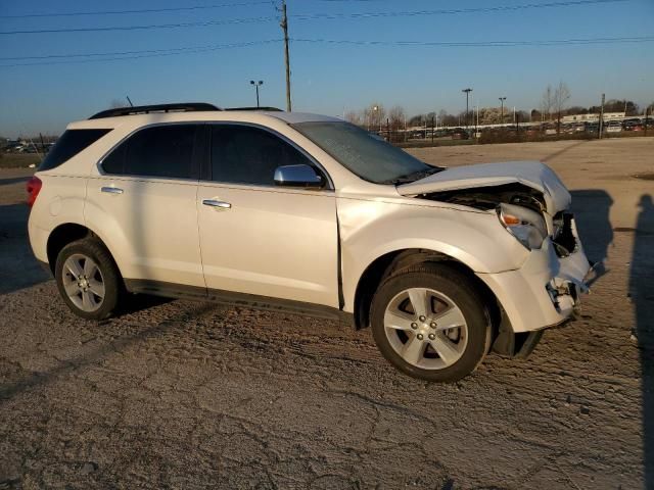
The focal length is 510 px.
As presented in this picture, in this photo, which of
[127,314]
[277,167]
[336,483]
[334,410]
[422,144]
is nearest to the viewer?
[336,483]

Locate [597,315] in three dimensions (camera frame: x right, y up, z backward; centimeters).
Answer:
(232, -61, -439)

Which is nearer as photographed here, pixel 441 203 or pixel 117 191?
pixel 441 203

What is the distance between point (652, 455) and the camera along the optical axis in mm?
2533

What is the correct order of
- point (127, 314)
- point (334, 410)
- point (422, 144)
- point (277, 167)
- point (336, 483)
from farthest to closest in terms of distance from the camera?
point (422, 144)
point (127, 314)
point (277, 167)
point (334, 410)
point (336, 483)

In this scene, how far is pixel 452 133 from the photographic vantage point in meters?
72.7

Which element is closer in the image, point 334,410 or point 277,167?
point 334,410

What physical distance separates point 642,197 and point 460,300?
941 cm

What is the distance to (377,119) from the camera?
76.6 m

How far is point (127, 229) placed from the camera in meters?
4.39

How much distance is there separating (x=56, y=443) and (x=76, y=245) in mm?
2268

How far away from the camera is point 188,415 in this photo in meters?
3.09

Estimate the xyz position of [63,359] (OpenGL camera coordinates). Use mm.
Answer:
(-2040, -891, -3963)

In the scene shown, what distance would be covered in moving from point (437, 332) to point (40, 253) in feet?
12.7

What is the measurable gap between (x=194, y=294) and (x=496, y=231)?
247 centimetres

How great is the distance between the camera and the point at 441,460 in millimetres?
2594

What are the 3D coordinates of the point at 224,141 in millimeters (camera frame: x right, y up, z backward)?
(-832, 840, -4141)

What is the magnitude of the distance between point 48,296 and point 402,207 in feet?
14.0

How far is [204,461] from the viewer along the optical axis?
265 centimetres

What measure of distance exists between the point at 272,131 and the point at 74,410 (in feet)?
7.78

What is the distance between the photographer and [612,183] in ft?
42.8

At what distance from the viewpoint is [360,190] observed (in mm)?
3572

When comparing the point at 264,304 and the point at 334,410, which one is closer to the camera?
the point at 334,410
